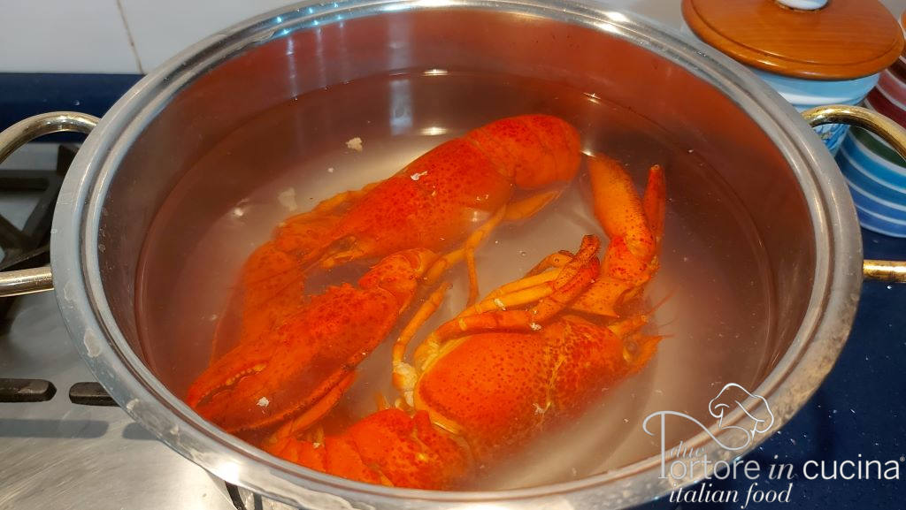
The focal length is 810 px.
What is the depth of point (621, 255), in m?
0.431
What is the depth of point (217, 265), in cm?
42.7
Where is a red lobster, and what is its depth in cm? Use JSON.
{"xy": [508, 358], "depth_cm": 38.6}
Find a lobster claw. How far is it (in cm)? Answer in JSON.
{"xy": [307, 351], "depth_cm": 37.9}
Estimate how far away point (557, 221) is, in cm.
46.6
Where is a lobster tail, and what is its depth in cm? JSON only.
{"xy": [384, 452], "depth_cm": 35.4}
